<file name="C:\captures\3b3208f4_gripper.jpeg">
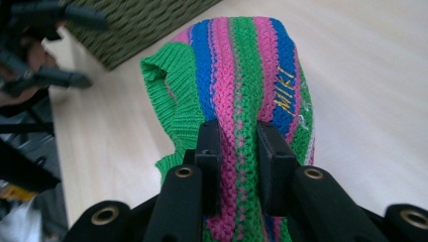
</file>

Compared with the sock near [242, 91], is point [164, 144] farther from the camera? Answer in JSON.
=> {"estimate": true}
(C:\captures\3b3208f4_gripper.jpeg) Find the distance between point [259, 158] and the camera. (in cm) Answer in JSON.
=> {"estimate_cm": 8.7}
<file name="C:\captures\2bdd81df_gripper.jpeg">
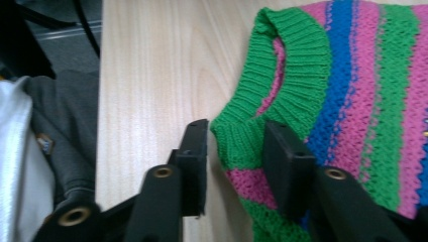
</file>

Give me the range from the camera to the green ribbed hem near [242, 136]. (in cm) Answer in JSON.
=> {"estimate_cm": 9.8}
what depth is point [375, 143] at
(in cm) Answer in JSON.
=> {"estimate_cm": 8.5}
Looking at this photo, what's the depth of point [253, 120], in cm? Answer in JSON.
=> {"estimate_cm": 10.2}
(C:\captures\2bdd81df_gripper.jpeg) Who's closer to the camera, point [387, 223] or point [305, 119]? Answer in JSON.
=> {"estimate": "point [387, 223]"}
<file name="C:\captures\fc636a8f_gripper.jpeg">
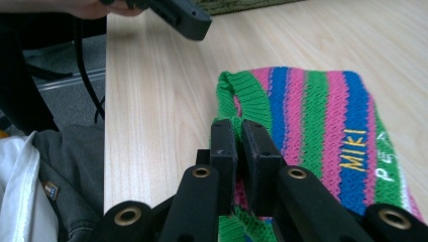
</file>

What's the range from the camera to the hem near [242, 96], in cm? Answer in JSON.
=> {"estimate_cm": 17.8}
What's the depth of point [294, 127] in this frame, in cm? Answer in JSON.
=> {"estimate_cm": 16.0}
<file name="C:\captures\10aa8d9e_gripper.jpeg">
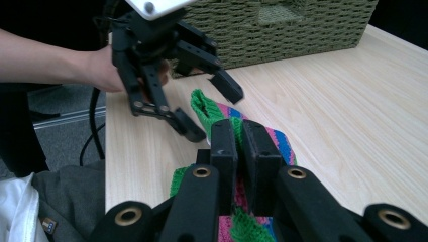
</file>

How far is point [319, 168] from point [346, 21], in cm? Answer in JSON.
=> {"estimate_cm": 31.0}
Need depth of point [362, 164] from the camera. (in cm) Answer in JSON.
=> {"estimate_cm": 24.7}
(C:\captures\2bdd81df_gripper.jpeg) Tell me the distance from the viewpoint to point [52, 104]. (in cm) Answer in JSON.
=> {"estimate_cm": 25.3}
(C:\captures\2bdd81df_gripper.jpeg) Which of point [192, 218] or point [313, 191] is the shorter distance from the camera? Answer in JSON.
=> {"estimate": "point [313, 191]"}
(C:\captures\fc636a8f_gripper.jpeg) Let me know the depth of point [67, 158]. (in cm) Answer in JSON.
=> {"estimate_cm": 28.4}
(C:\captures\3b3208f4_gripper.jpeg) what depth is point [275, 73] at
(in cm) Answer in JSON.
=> {"estimate_cm": 12.3}
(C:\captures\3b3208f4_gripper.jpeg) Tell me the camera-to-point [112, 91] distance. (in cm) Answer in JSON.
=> {"estimate_cm": 32.5}
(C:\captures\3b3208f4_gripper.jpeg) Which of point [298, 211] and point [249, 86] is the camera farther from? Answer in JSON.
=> {"estimate": "point [249, 86]"}
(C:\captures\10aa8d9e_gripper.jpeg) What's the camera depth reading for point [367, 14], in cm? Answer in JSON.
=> {"estimate_cm": 40.5}
